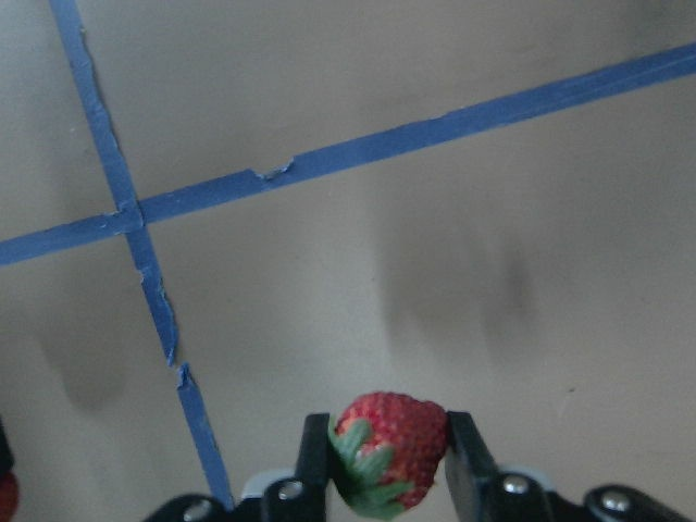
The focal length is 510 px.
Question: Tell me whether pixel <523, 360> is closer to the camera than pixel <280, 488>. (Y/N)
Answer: N

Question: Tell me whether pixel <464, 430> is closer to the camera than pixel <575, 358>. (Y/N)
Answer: Y

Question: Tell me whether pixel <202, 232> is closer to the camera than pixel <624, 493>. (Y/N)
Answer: N

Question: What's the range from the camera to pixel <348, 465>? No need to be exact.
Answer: 0.13 m

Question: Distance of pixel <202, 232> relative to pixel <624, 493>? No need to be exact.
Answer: 0.16 m

